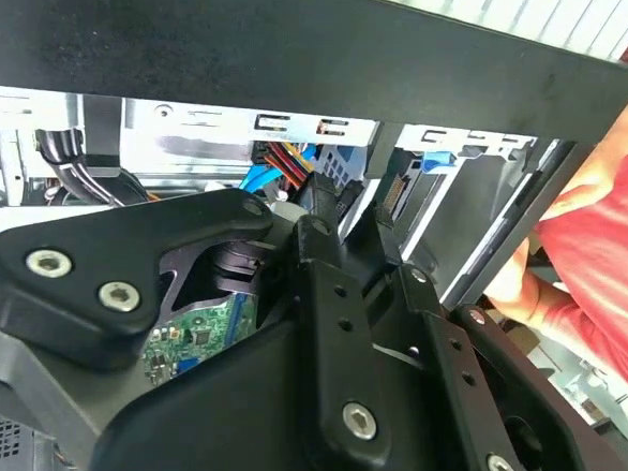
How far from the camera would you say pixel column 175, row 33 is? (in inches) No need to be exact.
4

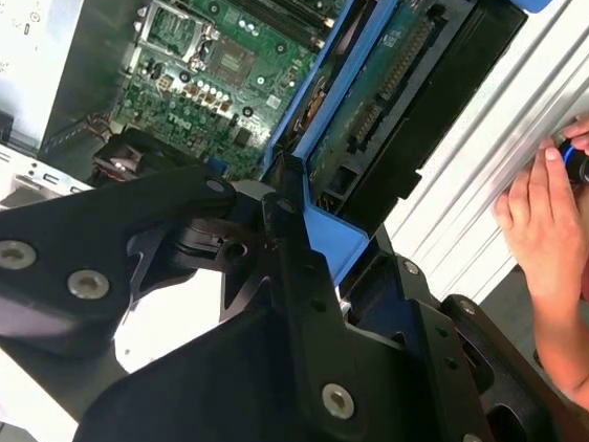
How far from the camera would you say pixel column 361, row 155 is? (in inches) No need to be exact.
5

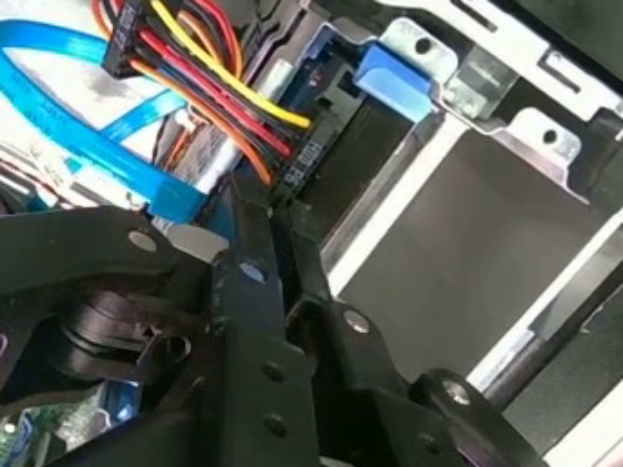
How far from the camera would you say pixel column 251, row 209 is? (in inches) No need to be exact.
6

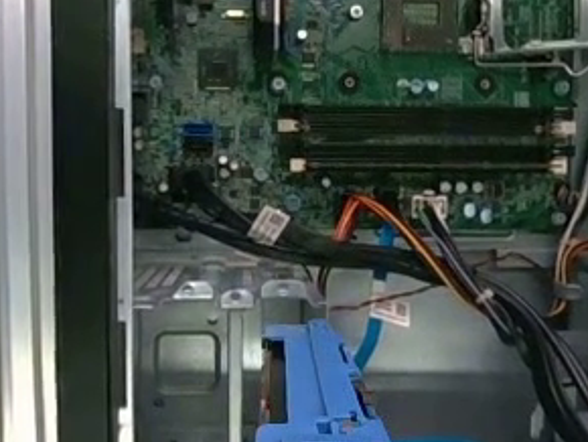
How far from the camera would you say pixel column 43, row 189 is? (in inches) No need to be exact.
18

